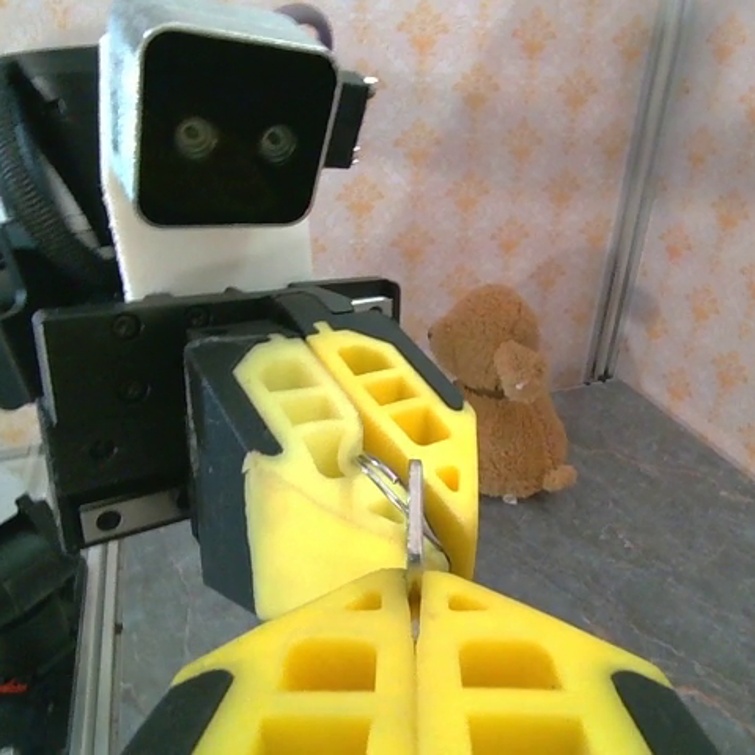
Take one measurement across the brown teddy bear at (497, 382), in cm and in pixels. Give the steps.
Actual span ≈ 23.0 cm
Edge pixels: (472, 292), (530, 495)
Span in the image = sqrt((530 - 472)^2 + (495 - 292)^2) = 211 px
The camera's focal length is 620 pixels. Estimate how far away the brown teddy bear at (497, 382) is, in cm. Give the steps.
Depth = focal length * actual span / span in the image = 620 * 23.0 / 211 = 67.6 cm
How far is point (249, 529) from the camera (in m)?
0.115
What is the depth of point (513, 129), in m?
0.774
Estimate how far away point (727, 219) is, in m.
0.757
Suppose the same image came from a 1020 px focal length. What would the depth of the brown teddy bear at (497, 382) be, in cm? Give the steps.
Depth = focal length * actual span / span in the image = 1020 * 23.0 / 211 = 111.2 cm
